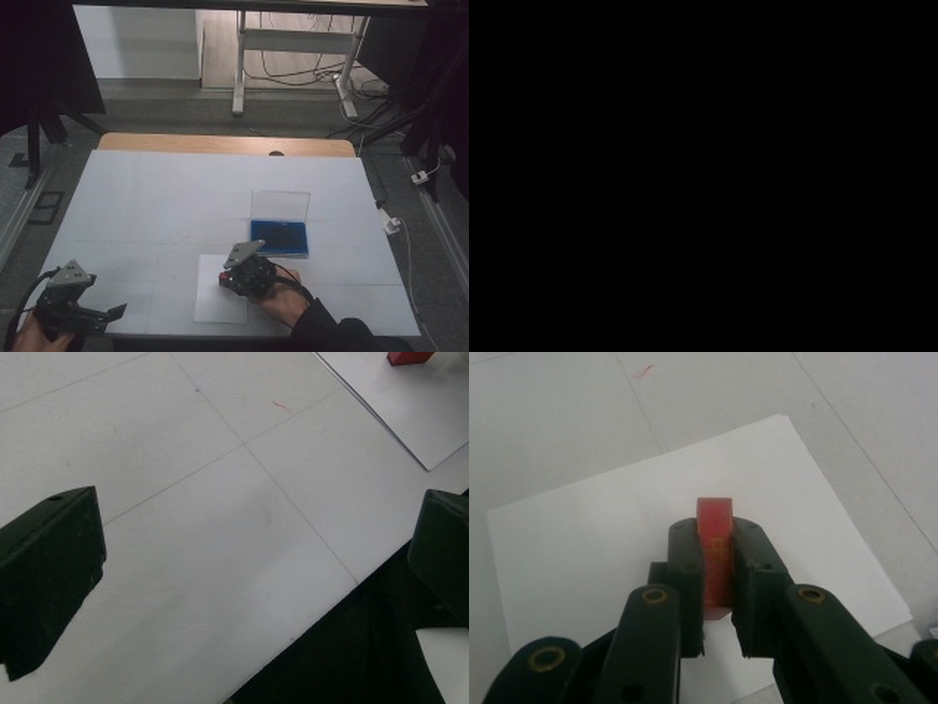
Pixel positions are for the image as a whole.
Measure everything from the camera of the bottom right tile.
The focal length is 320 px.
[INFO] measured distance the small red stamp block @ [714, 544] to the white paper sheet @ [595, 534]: 6.1 cm
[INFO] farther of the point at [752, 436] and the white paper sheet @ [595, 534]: the point at [752, 436]
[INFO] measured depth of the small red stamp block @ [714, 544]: 9.8 cm
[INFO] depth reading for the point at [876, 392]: 17.4 cm
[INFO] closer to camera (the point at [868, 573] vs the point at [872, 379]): the point at [868, 573]
